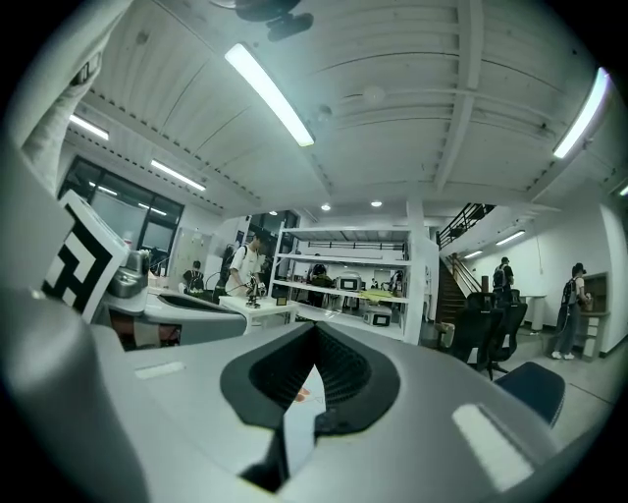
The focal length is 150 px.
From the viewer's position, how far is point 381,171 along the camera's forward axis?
2113 millimetres

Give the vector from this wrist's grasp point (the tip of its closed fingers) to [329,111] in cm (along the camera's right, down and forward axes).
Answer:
(11.9, -123.6, 89.7)

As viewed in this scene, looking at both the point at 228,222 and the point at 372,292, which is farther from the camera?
the point at 228,222

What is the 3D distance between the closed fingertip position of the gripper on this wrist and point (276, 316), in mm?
3128

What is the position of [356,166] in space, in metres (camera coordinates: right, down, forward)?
(0.635, -1.299, 2.115)

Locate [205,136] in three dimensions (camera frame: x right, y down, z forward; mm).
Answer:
(-1684, -1725, 1618)

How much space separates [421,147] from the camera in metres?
1.466

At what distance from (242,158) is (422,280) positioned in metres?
3.401

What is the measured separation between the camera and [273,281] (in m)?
2.288

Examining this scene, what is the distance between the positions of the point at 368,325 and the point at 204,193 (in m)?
4.945

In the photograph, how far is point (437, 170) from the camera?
68.20 inches

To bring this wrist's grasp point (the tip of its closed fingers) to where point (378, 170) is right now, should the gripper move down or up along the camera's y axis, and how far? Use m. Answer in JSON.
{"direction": "up", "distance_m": 1.304}

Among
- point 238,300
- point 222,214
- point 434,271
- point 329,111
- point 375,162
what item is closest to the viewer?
point 329,111

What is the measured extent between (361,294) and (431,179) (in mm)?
2184

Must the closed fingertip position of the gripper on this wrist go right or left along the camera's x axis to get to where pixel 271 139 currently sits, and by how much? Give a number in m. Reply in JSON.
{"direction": "left", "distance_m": 0.625}

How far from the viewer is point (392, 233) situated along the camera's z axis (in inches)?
72.43

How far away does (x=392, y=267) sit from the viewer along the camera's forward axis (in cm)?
204.0

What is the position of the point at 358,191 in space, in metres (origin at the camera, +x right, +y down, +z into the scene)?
(0.784, -1.075, 2.587)

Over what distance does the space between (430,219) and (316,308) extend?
331.29 inches

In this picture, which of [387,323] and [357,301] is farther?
[357,301]

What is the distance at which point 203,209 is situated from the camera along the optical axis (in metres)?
4.097

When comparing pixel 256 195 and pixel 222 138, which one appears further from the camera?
pixel 256 195

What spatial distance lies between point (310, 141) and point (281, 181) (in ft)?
5.094

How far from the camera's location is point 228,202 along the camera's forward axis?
13.248 ft

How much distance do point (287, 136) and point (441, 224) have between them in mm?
8688

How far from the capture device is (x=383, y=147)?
5.439 feet

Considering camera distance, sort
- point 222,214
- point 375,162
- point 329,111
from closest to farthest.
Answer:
point 329,111
point 375,162
point 222,214
